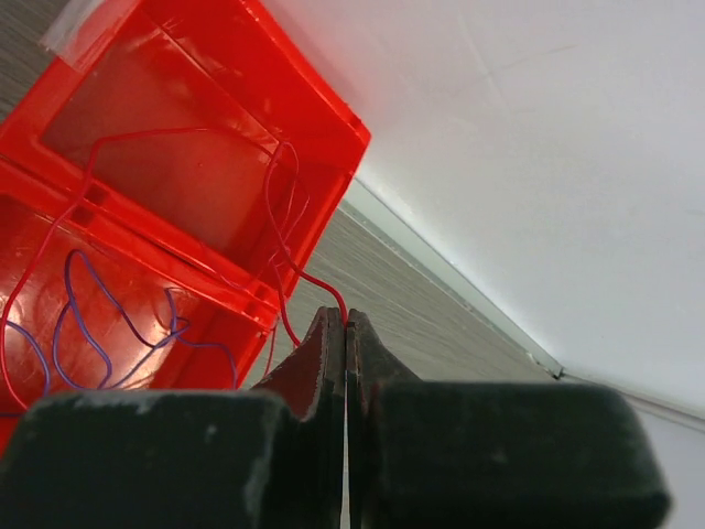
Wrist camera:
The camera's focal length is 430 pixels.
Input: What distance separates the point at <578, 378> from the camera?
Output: ~866 mm
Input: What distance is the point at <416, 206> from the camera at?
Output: ~393 mm
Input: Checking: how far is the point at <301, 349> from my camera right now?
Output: ~105 mm
